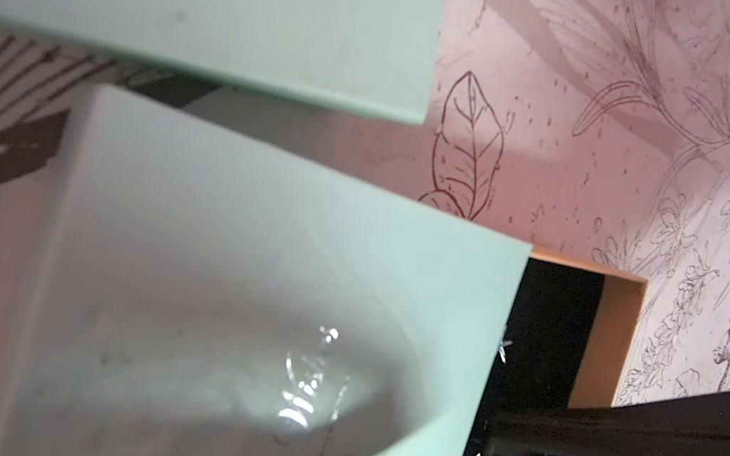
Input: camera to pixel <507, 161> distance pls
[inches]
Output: 6.0 in.
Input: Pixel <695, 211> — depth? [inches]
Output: 9.2 in.
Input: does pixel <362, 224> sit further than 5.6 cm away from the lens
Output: Yes.
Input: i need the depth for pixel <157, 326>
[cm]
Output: 7.2 cm.
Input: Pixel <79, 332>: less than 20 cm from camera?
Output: Yes.
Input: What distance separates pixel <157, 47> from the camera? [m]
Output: 0.064 m.
